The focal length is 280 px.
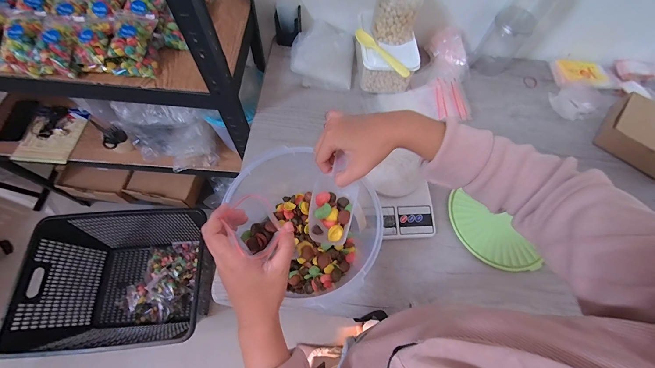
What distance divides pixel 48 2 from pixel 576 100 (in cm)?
121.1

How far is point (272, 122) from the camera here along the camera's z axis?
639 millimetres

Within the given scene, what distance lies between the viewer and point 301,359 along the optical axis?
0.988ft

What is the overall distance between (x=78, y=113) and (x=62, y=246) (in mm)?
519

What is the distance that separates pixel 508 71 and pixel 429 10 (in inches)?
10.67

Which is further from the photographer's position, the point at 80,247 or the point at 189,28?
the point at 80,247

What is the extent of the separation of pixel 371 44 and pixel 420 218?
39.6 cm

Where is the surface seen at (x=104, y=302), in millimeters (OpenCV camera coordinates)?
(-936, 496, 1162)

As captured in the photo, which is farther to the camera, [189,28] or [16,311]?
[16,311]

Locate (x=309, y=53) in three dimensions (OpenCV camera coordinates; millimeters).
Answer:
(-45, -329, 696)

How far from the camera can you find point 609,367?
16.4 cm

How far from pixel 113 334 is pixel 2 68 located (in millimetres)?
965

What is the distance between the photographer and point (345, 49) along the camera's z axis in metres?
0.728

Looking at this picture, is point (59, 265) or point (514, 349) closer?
point (514, 349)

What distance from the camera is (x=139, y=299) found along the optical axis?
113.5 centimetres

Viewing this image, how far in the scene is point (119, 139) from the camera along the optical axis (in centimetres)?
86.7

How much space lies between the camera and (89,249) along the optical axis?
1154 mm

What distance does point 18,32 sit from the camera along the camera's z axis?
52.2 cm

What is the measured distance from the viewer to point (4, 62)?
529 mm

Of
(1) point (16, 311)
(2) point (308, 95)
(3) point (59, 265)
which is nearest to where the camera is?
(2) point (308, 95)

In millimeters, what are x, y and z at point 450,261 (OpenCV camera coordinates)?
(239, 151, 536)

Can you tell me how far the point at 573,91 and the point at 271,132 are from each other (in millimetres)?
759

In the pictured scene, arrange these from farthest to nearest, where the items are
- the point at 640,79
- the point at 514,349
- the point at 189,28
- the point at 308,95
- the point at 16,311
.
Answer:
the point at 16,311, the point at 640,79, the point at 308,95, the point at 189,28, the point at 514,349
